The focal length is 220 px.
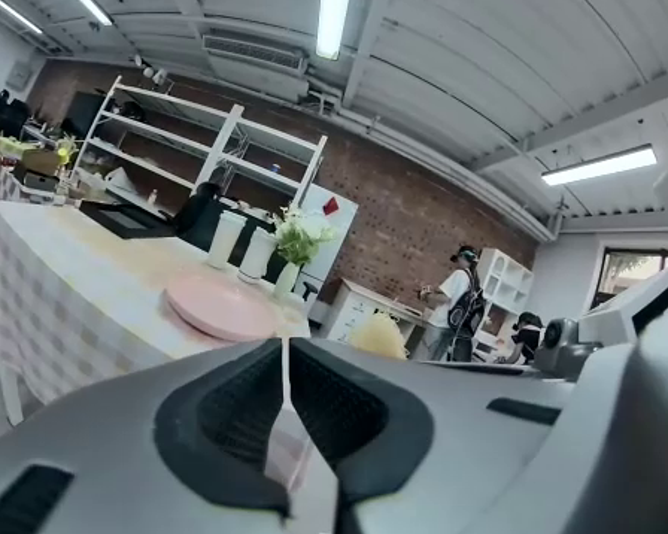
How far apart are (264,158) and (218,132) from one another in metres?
0.75

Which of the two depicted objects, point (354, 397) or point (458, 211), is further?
point (458, 211)

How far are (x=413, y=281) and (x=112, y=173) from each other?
4.06m

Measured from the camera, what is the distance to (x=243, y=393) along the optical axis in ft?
0.25

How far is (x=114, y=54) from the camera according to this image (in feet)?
5.29

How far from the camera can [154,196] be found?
73.42 inches

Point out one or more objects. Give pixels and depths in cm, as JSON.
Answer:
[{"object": "plate", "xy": [227, 311], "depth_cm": 44.1}]

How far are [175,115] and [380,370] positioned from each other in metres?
3.61

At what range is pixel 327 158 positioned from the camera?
2.64 meters

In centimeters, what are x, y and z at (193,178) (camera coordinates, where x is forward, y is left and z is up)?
(231.9, 175.5, 109.9)

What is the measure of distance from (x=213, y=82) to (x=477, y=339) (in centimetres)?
489.2

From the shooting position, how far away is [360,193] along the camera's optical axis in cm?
276.0

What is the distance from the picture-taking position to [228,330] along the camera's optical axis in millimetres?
335

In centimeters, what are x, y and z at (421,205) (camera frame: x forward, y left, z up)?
(290.6, -117.3, 78.4)

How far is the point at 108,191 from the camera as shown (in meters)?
1.71

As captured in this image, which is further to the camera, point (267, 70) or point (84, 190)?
point (267, 70)

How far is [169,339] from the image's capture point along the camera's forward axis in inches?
10.57

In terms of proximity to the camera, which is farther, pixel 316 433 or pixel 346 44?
pixel 346 44
